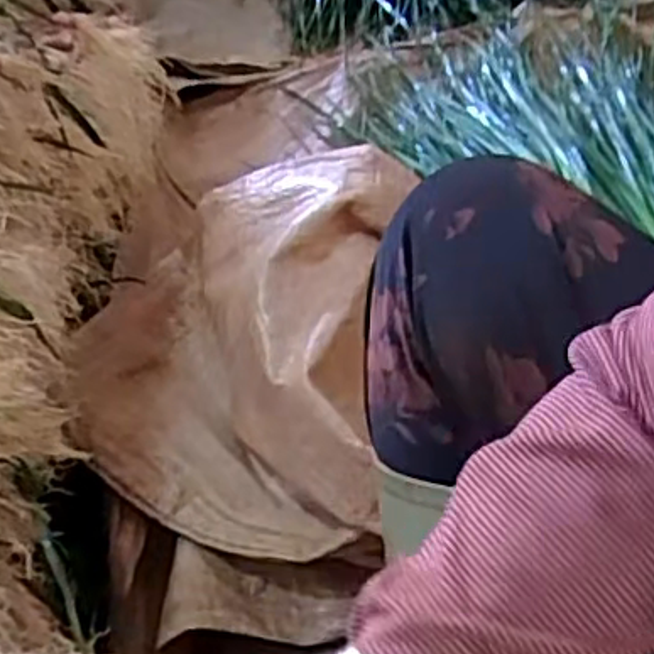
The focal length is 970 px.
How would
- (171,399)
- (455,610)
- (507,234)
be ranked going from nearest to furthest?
(455,610)
(507,234)
(171,399)

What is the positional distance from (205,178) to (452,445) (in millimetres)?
608

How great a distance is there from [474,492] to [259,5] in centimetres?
87.8

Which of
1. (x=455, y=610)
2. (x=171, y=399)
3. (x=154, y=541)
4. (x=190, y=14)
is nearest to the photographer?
(x=455, y=610)

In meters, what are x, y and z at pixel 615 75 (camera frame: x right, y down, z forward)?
(0.302, -0.263, 0.983)

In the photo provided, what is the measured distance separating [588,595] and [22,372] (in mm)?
343

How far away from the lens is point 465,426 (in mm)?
461

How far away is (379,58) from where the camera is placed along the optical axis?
3.441 ft

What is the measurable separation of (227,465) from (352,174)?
0.782ft

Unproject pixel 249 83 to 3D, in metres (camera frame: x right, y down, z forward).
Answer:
(-0.085, -0.266, 1.053)

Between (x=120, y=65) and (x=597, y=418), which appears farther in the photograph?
(x=120, y=65)

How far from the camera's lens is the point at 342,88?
40.10 inches

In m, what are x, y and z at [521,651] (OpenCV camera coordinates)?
(0.063, 0.105, 0.319)

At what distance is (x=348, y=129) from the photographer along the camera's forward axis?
1.008 meters

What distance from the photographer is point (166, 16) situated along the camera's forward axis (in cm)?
101.5

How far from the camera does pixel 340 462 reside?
25.09 inches

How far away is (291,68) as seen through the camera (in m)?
1.043

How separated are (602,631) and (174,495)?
440 mm

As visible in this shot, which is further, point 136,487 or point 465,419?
point 136,487

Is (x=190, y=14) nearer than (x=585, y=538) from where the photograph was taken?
No

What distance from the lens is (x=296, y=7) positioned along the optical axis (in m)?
1.108

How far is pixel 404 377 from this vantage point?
1.564 ft

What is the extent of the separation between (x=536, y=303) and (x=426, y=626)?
0.180m
